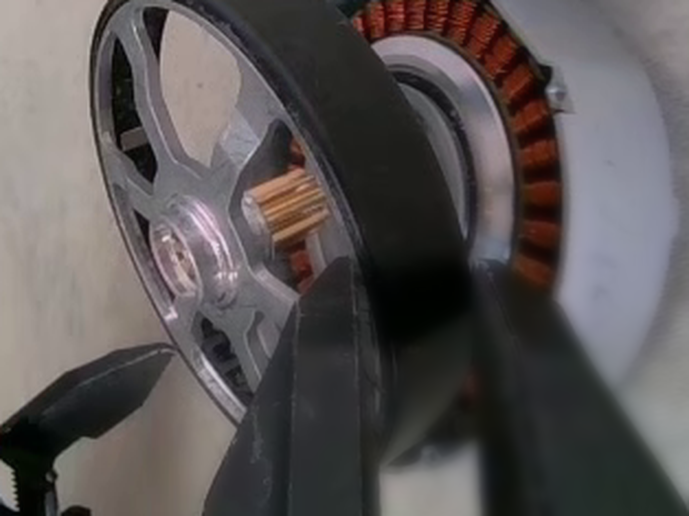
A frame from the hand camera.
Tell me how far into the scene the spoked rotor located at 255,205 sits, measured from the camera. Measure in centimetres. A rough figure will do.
13 centimetres.
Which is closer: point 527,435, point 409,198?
Point 527,435.
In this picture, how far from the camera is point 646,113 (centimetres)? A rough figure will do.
14 centimetres.
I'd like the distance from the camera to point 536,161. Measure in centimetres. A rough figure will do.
13 centimetres.
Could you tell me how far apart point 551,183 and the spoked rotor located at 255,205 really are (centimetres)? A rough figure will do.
5 centimetres.
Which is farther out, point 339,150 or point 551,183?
Point 551,183.
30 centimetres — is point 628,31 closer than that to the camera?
Yes.
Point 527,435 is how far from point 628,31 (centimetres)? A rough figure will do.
9 centimetres.
